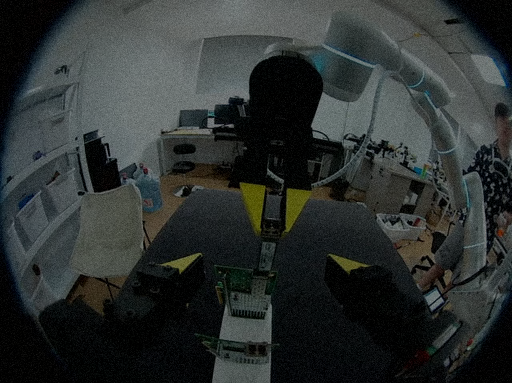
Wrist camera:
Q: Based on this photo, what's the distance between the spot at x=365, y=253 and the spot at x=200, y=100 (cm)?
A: about 323.7 centimeters
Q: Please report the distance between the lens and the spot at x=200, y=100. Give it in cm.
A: about 257.3 centimeters
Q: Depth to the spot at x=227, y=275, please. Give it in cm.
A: about 15.9 centimeters
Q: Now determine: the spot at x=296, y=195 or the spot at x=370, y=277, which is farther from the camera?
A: the spot at x=296, y=195
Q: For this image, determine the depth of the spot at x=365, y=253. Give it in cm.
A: about 37.2 centimeters
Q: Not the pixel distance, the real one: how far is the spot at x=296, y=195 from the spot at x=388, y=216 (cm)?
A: about 203.4 centimeters
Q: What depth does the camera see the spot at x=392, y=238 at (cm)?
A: about 141.7 centimeters
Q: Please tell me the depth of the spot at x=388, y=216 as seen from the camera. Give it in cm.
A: about 157.2 centimeters
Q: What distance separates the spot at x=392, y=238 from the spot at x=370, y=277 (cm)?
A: about 197.3 centimeters
